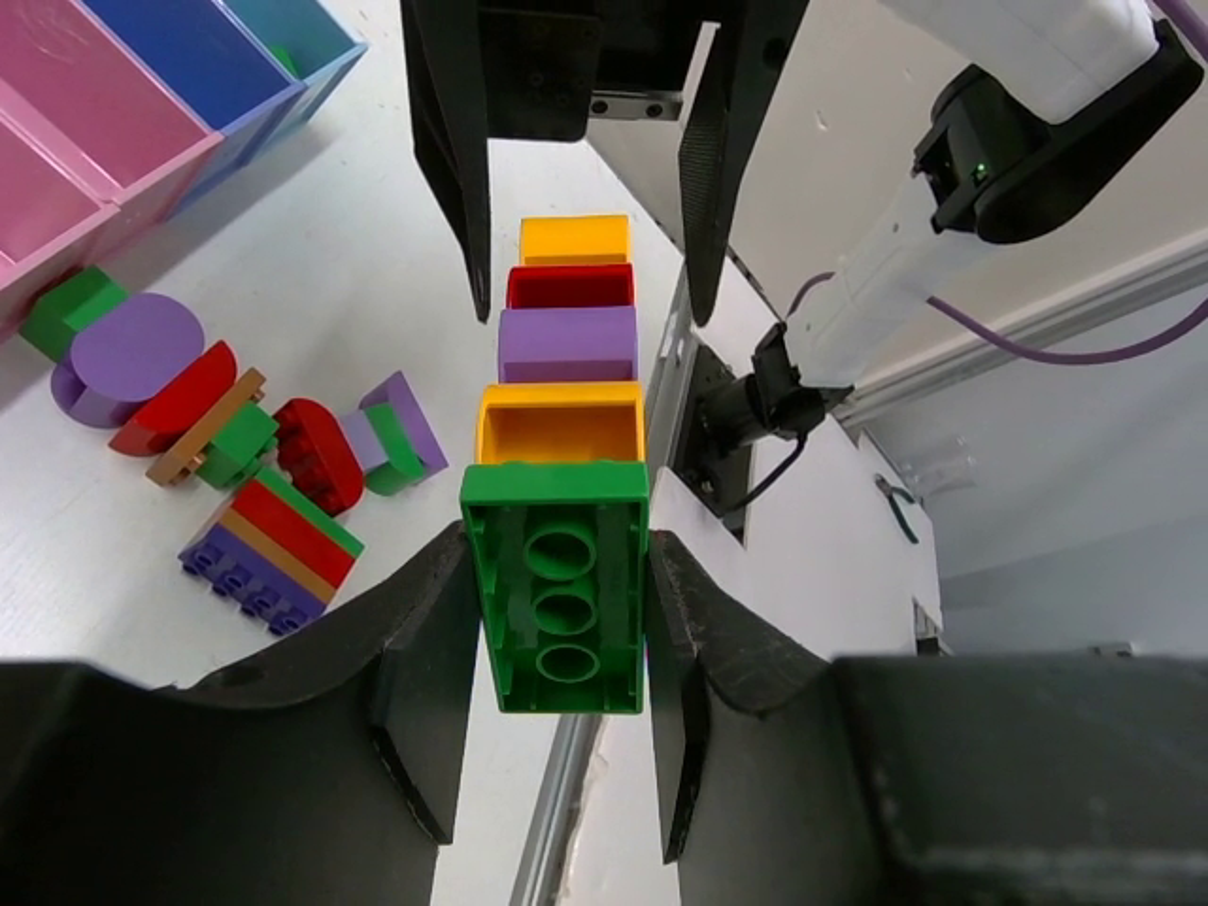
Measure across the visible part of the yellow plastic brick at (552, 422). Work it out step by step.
Real span ≈ 3.2 cm
Endpoints: (477, 423), (642, 421)
Apparent span = √((642 − 477)² + (423 − 421)²) = 165 px
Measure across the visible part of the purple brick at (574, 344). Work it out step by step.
Real span ≈ 3.1 cm
Endpoints: (498, 347), (636, 343)
Apparent span = √((636 − 498)² + (347 − 343)²) = 138 px
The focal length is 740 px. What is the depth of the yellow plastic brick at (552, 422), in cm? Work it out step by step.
Distance from the camera = focal length × real span ÷ apparent span = 740 × 3.2 ÷ 165 = 14.4 cm
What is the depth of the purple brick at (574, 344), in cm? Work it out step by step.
Distance from the camera = focal length × real span ÷ apparent span = 740 × 3.1 ÷ 138 = 16.6 cm
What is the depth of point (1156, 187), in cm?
77.6
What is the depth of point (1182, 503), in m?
1.153
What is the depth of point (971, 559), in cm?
133.6
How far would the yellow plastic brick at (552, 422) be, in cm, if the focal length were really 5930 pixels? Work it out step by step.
Distance from the camera = focal length × real span ÷ apparent span = 5930 × 3.2 ÷ 165 = 115.0 cm
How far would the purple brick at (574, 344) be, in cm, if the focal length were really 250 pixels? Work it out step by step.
Distance from the camera = focal length × real span ÷ apparent span = 250 × 3.1 ÷ 138 = 5.6 cm
